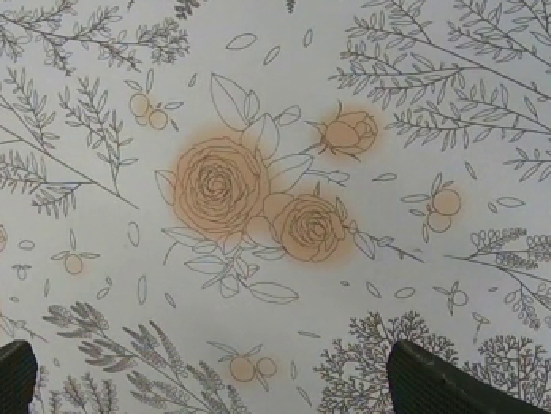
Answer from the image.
Input: What distance separates the point at (528, 283) from the camera in mm?
Output: approx. 236 millimetres
Input: What distance separates the point at (111, 245) from the camera in mm?
Output: approx. 270 millimetres
Input: What distance separates the point at (535, 73) from the camera in mm?
Output: approx. 232 millimetres
Input: What distance separates the point at (402, 276) from the camera in mm?
Output: approx. 245 millimetres
Input: What distance separates the point at (154, 376) from the camera in mm?
Output: approx. 270 millimetres
Input: What distance separates the point at (475, 57) from the camera in mm?
Output: approx. 236 millimetres
Input: Could you estimate how far the point at (494, 76) is from the camera in mm?
Output: approx. 235 millimetres
